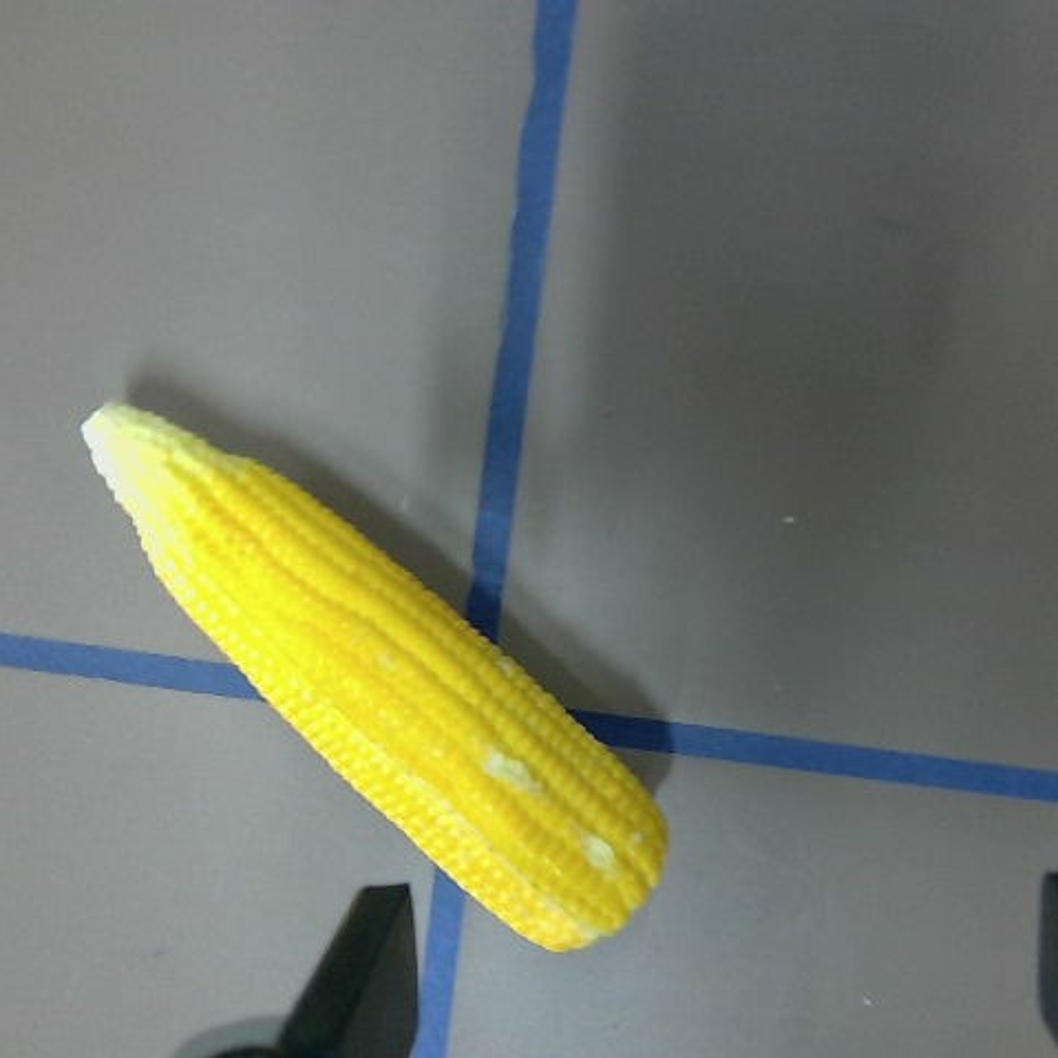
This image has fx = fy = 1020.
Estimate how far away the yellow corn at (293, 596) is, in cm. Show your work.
Actual size ≈ 19.2 cm
Edges: (93, 413), (634, 908)
Size in the image = √((634 − 93)² + (908 − 413)²) = 733 px
Distance from the camera = focal length × actual size / size in the image = 1020 × 19.2 / 733 = 26.7 cm
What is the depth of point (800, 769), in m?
0.309
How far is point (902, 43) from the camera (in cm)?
26.5
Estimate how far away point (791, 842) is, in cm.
31.4
